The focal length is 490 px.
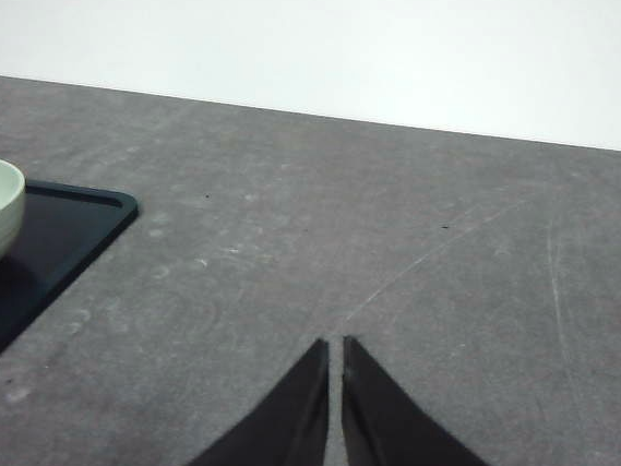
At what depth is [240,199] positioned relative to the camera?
475mm

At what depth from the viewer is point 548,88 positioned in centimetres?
66.2

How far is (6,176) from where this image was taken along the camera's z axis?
35.9cm

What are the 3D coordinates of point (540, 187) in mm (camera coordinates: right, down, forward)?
(265, -53, 558)

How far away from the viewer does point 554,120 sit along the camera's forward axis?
68.1cm

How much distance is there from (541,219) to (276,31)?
0.424 m

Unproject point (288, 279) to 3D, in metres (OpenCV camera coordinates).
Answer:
(-0.016, 0.035, 0.368)

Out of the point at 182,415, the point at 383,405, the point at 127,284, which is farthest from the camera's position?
the point at 127,284

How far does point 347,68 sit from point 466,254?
1.224 ft

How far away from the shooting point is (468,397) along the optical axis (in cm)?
28.3

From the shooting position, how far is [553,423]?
0.884 feet

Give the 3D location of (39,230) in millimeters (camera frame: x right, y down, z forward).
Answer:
(-210, -2, 396)

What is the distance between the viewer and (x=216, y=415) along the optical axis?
0.860 feet

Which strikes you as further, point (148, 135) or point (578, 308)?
point (148, 135)

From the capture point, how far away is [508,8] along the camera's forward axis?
622mm

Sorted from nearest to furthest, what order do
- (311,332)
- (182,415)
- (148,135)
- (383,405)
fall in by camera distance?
(383,405) < (182,415) < (311,332) < (148,135)

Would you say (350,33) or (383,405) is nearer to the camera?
(383,405)

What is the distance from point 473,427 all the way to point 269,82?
56.7 centimetres

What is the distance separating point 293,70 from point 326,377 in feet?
2.120

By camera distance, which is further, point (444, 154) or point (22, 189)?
point (444, 154)

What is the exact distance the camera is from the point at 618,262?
425mm

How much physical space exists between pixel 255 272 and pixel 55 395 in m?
0.153

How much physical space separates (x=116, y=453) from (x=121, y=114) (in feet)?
1.678
